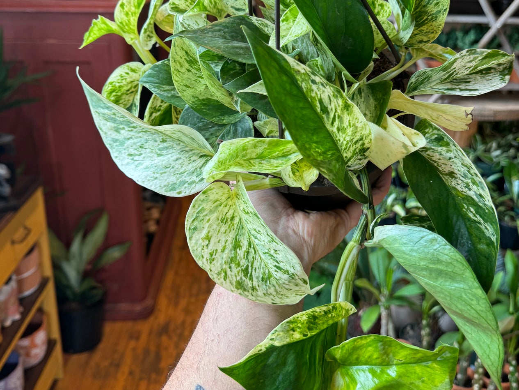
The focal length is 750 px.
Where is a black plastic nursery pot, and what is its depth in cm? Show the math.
Location: (323, 193)
Opposite edges: (289, 202), (378, 179)
Apparent size = √((378 − 289)² + (202 − 179)²) = 92 px
True size ≈ 9.3 cm
Distance = focal length × true size / apparent size = 750 × 9.3 / 92 = 75.8 cm
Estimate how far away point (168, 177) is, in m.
0.69
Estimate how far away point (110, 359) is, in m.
2.00
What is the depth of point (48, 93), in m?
1.94
